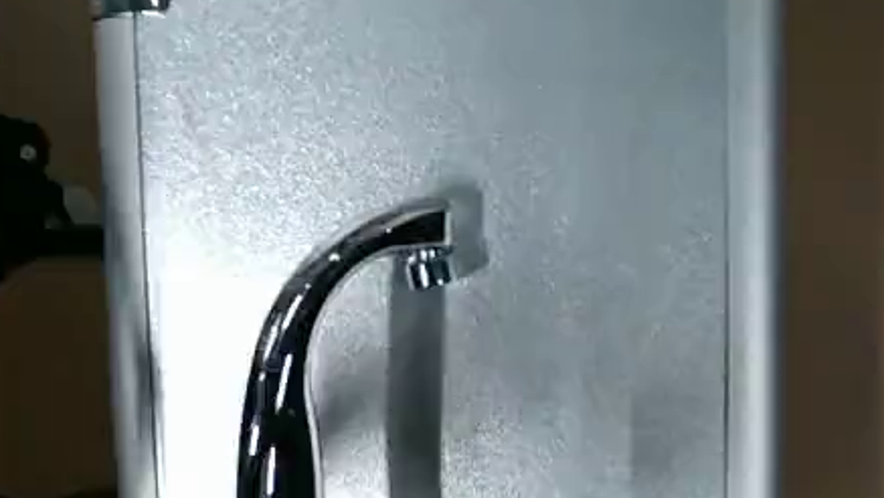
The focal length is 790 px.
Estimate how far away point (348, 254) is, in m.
0.165
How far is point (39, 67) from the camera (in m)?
0.346
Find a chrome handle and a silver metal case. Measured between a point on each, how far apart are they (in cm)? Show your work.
Chrome handle: pixel (278, 468), depth ≈ 15.1 cm
Silver metal case: pixel (557, 67), depth ≈ 17.3 cm
Gap in the image plane ≈ 10.0 cm
Depth gap = 17.3 − 15.1 = 2.2 cm
Total distance = √(gap in the image plane² + depth gap²) = √(10.0² + 2.2²) = 10.2 cm
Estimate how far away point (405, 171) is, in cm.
17.8
